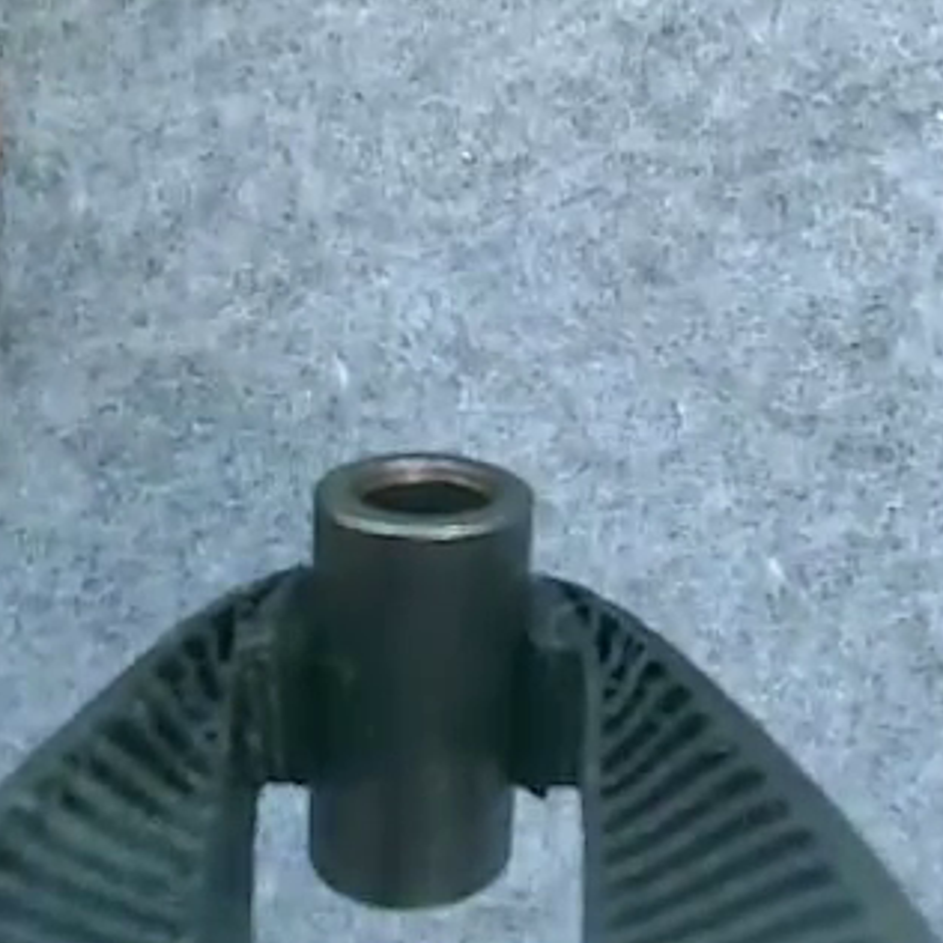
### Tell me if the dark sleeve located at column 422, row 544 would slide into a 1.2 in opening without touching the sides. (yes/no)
yes

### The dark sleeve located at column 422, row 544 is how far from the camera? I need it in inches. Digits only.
4.5

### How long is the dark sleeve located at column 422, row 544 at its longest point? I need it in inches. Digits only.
1.6

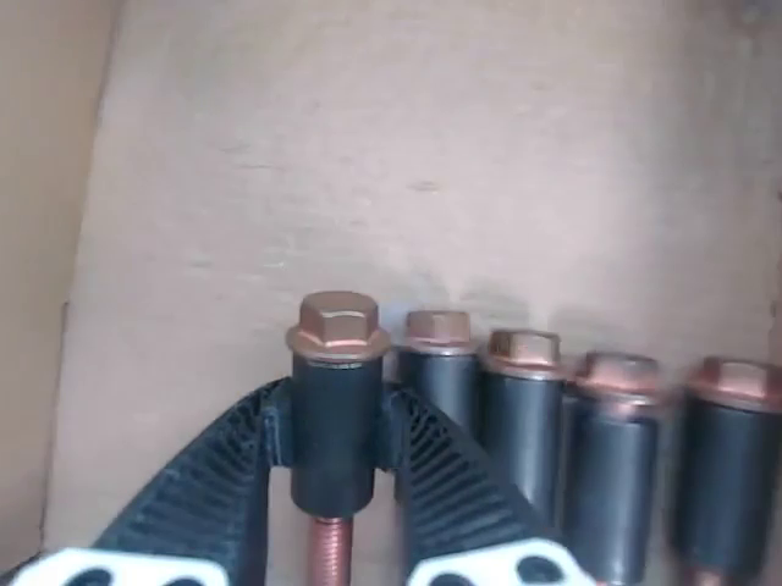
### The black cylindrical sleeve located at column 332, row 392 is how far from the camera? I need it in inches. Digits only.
4.3

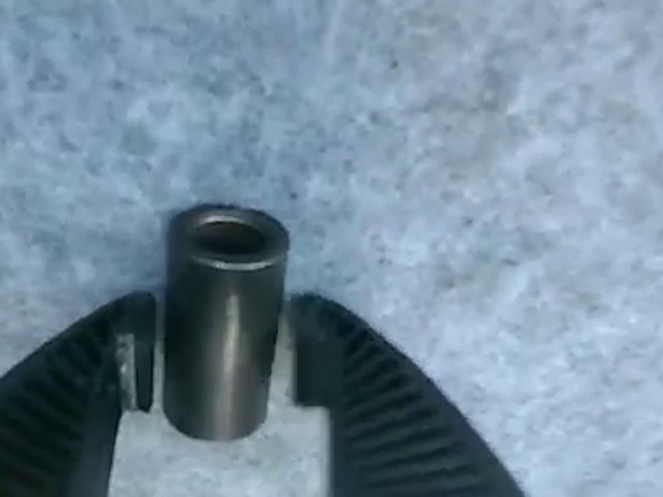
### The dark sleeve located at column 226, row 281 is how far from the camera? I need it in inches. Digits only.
4.1

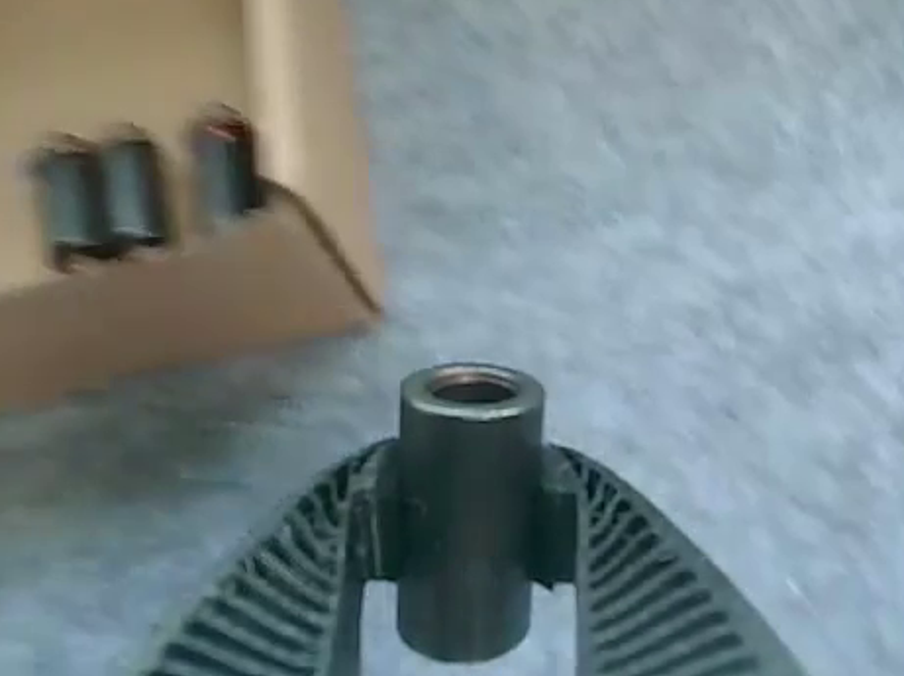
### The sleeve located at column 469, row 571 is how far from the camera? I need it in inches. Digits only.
4.6

